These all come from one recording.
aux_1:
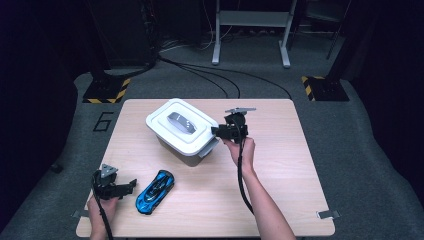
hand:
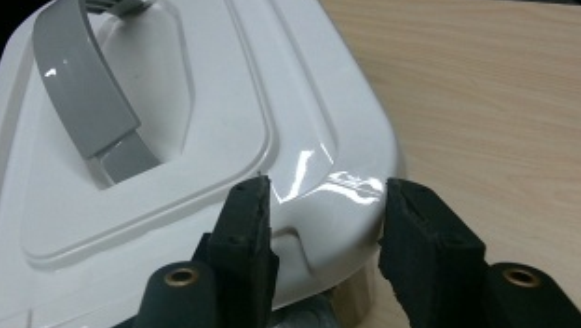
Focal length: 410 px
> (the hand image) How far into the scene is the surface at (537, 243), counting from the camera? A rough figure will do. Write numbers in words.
Twenty-one centimetres
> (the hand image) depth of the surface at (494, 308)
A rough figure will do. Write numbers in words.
Six centimetres
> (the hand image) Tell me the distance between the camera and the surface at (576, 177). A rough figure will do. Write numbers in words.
Twenty-three centimetres
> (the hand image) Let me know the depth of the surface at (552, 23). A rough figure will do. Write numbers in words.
Thirty-one centimetres
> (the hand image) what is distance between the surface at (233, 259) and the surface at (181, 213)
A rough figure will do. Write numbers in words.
Nine centimetres
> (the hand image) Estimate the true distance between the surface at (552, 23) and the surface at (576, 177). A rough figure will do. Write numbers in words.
Fourteen centimetres
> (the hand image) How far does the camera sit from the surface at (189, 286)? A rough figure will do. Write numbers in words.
Six centimetres
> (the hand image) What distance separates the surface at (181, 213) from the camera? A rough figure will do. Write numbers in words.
Fifteen centimetres
